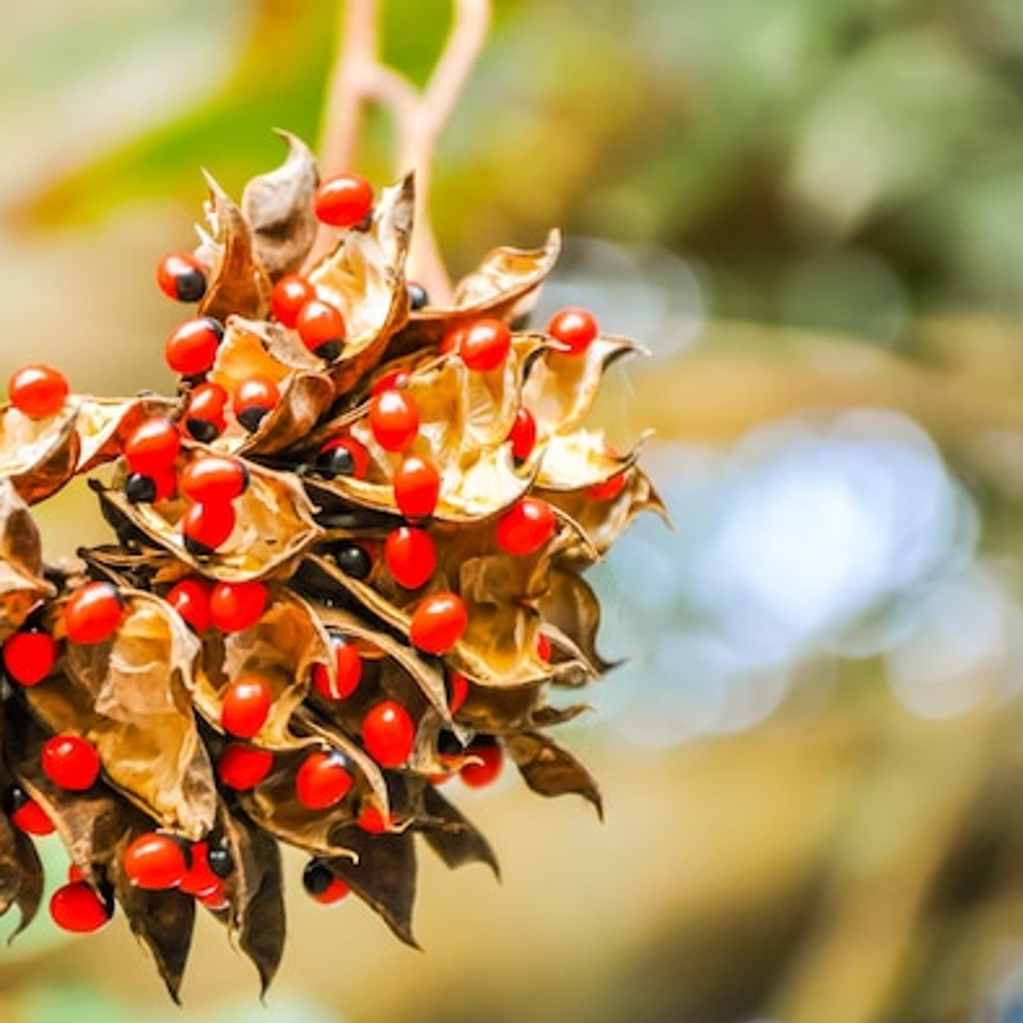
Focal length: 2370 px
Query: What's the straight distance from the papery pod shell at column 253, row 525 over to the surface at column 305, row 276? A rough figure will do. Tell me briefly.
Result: Close to 39 mm.
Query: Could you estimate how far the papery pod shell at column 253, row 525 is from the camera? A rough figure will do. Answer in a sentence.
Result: Its depth is about 262 mm.
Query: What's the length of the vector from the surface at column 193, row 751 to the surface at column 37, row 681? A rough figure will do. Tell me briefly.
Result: About 19 mm.
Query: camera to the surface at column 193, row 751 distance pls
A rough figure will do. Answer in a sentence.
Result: It's about 259 mm away.
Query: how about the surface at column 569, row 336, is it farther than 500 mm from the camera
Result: No.
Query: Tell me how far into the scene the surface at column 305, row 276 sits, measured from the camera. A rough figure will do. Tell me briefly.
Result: 286 mm or so.
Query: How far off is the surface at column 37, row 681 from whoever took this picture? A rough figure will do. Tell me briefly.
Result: Close to 262 mm.
